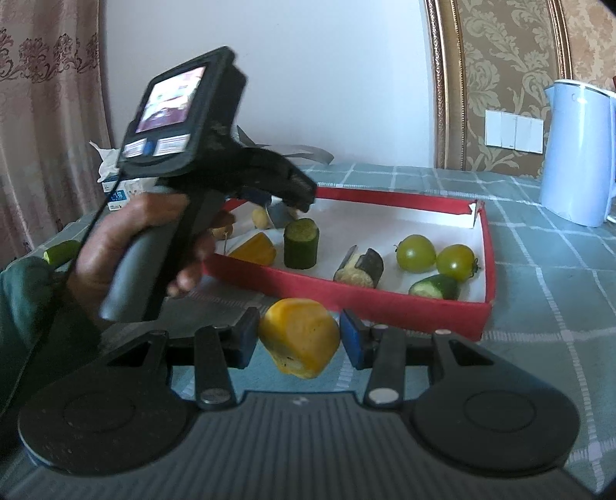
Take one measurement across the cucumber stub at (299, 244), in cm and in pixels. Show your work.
Actual size ≈ 3.1 cm
Edge pixels: (283, 244), (318, 244)
Size in pixels = 318 − 283 = 35 px
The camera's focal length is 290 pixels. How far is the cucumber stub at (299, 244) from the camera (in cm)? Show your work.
Distance from the camera = focal length × actual size / size in pixels = 290 × 3.1 / 35 = 25.7 cm
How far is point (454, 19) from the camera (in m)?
0.439
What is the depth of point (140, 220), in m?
0.153
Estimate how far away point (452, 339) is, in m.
0.077
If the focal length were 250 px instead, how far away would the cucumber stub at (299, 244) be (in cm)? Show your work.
Distance from the camera = focal length × actual size / size in pixels = 250 × 3.1 / 35 = 22.1 cm
